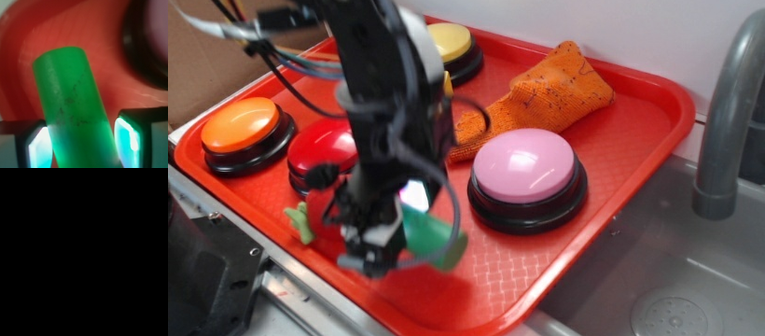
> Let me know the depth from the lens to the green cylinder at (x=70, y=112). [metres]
0.066 metres
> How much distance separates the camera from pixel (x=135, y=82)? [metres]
0.091 metres
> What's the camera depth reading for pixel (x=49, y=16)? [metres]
0.087 metres
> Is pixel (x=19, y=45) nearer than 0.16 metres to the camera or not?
yes
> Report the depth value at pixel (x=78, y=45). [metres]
0.090 metres
